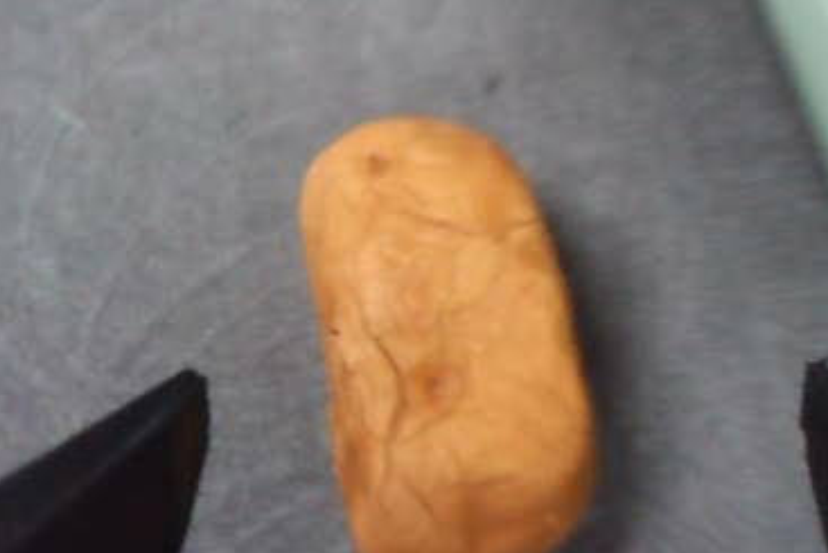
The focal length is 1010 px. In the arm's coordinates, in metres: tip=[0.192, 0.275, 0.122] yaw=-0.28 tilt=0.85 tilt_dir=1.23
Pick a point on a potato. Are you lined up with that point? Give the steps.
Potato: at (447, 350)
Going straight down, the gripper lands at: (485, 483)
Error right in the image: about -0.008 m
Error up in the image: about 0.023 m
Image right, in the arm's axes = (cos(yaw), sin(yaw)) = (cos(-0.28), sin(-0.28)) = (0.961, -0.276)
Image up, in the arm's axes = (-sin(yaw), cos(yaw)) = (0.276, 0.961)
Move = error right * image right + error up * image up = -0.008 * (0.961, -0.276) + 0.023 * (0.276, 0.961) = (-0.001, 0.024) m
Target = tip + move = (0.192, 0.275) + (-0.001, 0.024) = (0.191, 0.299) m
Distance to move = sqrt((-0.001)^2 + 0.024^2) = 0.024 m
Lined up (within 0.02 m)? 0.024 >= 0.02, so no
